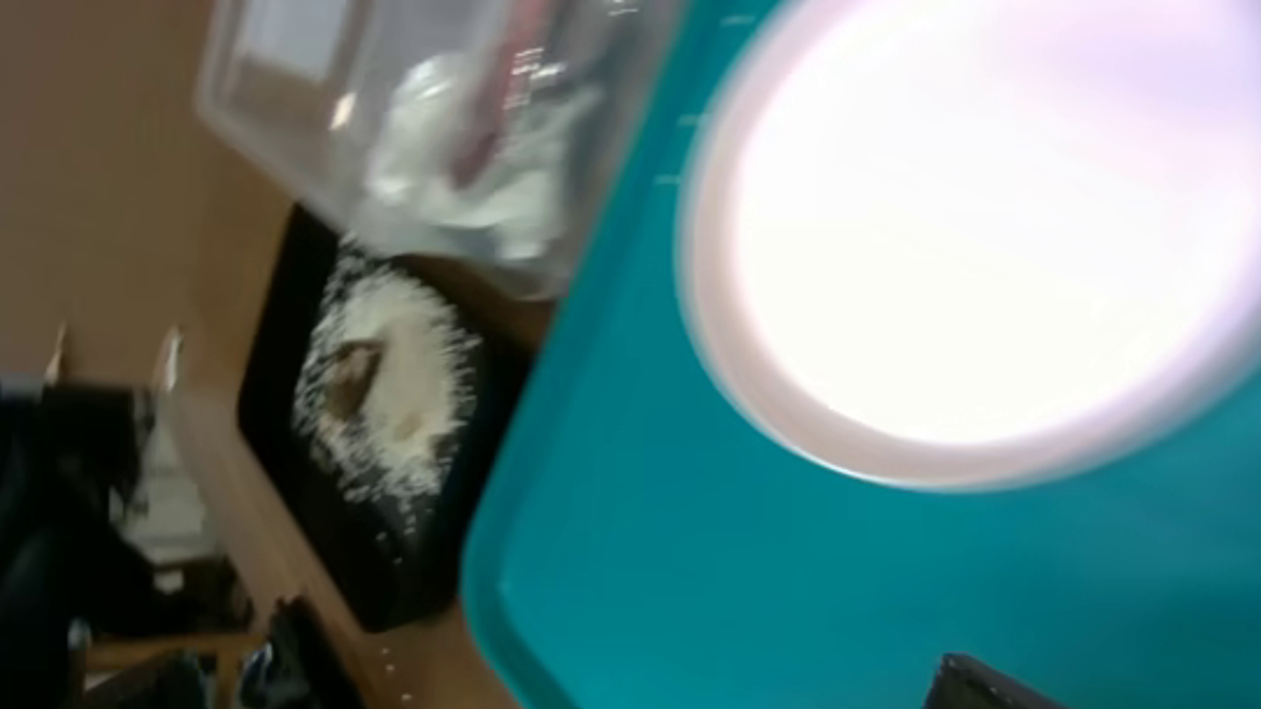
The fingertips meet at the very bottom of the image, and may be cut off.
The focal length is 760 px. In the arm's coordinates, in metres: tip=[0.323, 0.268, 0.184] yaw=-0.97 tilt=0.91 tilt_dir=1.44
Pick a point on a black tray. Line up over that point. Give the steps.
Black tray: at (354, 554)
Where the gripper would land: (992, 587)
Gap right in the picture: about -0.371 m
Gap up in the picture: about -0.004 m
Picture right, in the arm's axes = (cos(yaw), sin(yaw)) = (cos(-0.97), sin(-0.97)) = (0.565, -0.825)
Picture up, in the arm's axes = (-sin(yaw), cos(yaw)) = (0.825, 0.565)
Move = gap right * picture right + gap up * picture up = -0.371 * (0.565, -0.825) + (-0.004) * (0.825, 0.565) = (-0.213, 0.304) m
New position = tip + move = (0.323, 0.268) + (-0.213, 0.304) = (0.110, 0.572) m
Distance to move = sqrt((-0.213)^2 + 0.304^2) = 0.371 m
Lined up before the move (within 0.02 m)? 0.371 >= 0.02, so no
